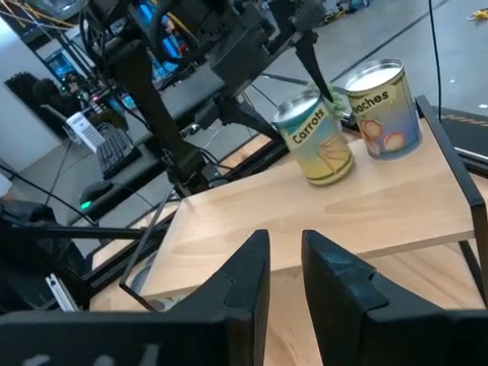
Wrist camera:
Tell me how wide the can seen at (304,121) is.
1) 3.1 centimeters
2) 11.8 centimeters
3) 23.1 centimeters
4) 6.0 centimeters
4)

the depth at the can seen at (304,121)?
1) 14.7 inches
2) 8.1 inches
1)

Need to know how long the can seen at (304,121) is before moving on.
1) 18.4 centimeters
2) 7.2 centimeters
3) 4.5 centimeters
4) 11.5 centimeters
4)

